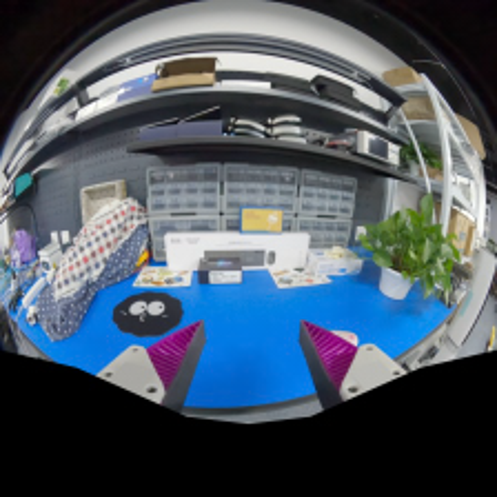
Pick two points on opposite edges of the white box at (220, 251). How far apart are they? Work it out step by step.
Physical size: about 53.4 cm
Edges: (167, 251), (307, 251)
Size in pixels = 307 - 167 = 140 px
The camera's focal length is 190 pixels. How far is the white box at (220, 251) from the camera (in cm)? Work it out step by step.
Depth = focal length * physical size / size in pixels = 190 * 53.4 / 140 = 72.5 cm
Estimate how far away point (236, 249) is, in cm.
70.1
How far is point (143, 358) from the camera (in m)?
0.082
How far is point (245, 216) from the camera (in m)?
0.662
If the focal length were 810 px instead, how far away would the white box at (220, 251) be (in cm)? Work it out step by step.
Depth = focal length * physical size / size in pixels = 810 * 53.4 / 140 = 309.0 cm
